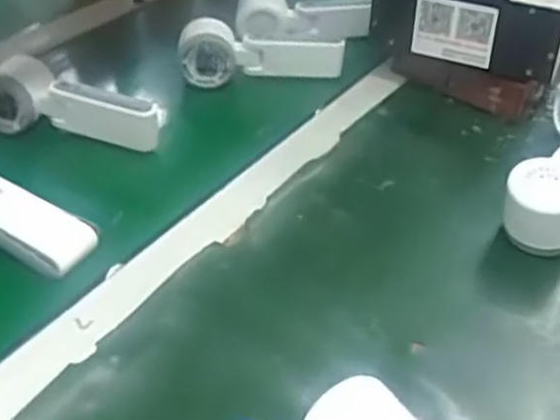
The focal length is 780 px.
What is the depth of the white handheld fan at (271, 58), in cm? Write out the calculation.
Edges: (178, 52), (344, 52)
Actual size ≈ 16.9 cm
Size in the image = 344 − 178 = 166 px
Depth = focal length × actual size / size in the image = 780 × 16.9 / 166 = 79.4 cm
